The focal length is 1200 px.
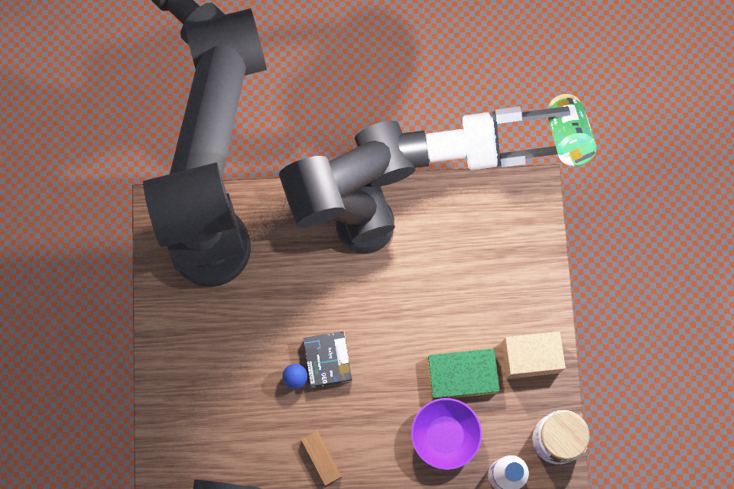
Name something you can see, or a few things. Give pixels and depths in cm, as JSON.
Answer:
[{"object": "ball", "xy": [294, 376], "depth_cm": 203.6}, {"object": "jar", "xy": [572, 131], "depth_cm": 191.5}]

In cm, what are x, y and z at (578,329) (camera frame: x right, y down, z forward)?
(48.2, 19.5, 274.8)

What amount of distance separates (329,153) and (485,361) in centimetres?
93.2

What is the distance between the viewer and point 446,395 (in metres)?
2.04

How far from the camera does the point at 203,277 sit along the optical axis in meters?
2.08

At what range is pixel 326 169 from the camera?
1.81 metres

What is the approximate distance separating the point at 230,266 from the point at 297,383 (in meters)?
0.24

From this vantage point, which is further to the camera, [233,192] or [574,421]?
[233,192]

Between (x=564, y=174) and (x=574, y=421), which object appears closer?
(x=574, y=421)

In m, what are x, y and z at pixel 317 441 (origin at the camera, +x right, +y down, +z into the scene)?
(-0.083, 0.333, 2.037)

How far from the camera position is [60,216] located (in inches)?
110.29

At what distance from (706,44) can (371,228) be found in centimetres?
130.5

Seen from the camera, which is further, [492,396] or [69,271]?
[69,271]

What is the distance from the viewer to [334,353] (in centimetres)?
206.2

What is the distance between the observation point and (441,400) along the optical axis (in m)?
2.04

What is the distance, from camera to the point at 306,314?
2104 millimetres

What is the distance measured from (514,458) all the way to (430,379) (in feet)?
0.66

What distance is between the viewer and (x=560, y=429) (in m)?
1.97
